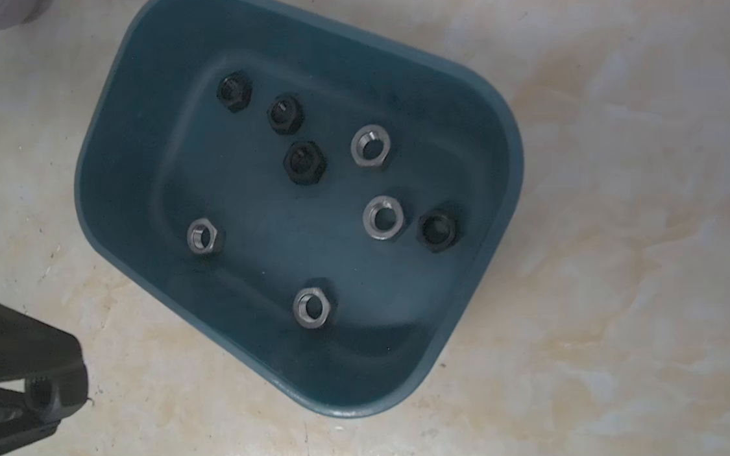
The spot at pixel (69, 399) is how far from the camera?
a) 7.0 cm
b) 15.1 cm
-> b
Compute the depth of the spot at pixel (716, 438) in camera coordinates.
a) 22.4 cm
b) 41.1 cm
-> a
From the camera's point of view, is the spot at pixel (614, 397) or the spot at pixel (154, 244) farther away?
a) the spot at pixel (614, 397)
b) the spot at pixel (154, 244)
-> b
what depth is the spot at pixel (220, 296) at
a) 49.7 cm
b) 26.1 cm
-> b
